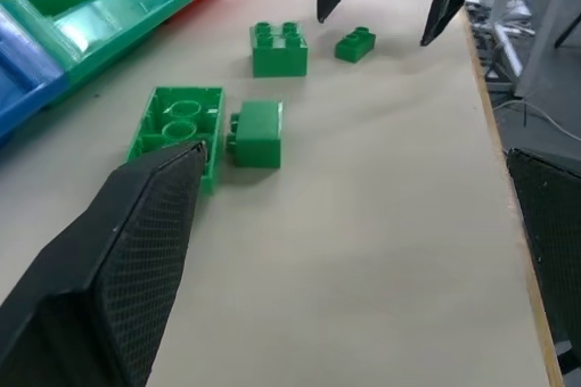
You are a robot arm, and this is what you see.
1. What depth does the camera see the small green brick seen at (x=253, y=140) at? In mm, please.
Relative to the camera, the small green brick seen at (x=253, y=140) sits at a depth of 186 millimeters.
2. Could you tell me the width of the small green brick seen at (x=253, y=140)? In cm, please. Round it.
The small green brick seen at (x=253, y=140) is approximately 2 centimeters in width.
